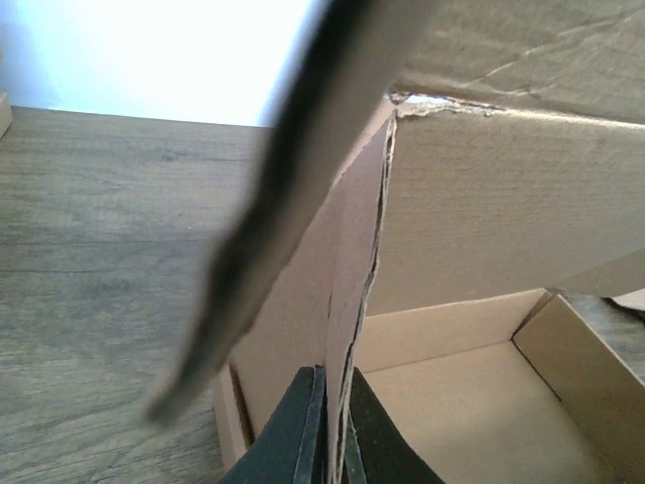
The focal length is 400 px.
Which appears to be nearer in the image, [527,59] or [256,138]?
[527,59]

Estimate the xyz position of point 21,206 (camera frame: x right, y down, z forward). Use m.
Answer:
(-0.255, -0.033, 0.327)

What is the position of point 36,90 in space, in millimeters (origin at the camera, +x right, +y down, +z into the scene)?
(-338, -181, 454)

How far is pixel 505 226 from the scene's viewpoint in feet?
0.510

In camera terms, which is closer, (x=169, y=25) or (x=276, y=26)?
(x=169, y=25)

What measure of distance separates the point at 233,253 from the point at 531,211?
25.4cm

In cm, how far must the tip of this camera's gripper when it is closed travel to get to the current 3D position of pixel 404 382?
20.8

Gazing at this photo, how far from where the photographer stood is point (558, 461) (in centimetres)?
26.7

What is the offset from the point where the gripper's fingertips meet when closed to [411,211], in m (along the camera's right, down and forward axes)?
(0.027, -0.046, 0.031)

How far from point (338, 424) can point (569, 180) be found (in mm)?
113

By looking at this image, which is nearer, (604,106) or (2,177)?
(604,106)

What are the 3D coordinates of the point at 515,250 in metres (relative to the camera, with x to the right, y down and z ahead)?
(0.090, 0.002, 0.187)

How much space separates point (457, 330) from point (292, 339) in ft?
0.649

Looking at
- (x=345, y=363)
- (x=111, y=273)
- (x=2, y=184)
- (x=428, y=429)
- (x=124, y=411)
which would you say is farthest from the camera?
(x=2, y=184)

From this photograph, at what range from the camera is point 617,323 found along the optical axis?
399 millimetres

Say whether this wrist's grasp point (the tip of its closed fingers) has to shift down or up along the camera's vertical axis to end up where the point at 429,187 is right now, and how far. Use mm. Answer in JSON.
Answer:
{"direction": "up", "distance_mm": 52}

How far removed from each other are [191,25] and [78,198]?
9.82 inches

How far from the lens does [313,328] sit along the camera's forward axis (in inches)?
4.18

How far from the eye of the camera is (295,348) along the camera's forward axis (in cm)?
12.0

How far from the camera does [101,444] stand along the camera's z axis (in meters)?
0.212

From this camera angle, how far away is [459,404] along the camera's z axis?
0.926 feet

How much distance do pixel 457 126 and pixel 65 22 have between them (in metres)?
0.501

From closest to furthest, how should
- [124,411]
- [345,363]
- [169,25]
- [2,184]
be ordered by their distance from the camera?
[345,363] < [124,411] < [2,184] < [169,25]

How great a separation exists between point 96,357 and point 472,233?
23.5cm

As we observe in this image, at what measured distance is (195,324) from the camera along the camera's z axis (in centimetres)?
28.3

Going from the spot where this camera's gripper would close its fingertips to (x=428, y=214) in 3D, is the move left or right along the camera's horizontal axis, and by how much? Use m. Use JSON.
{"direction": "right", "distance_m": 0.033}

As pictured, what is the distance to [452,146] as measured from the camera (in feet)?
0.327
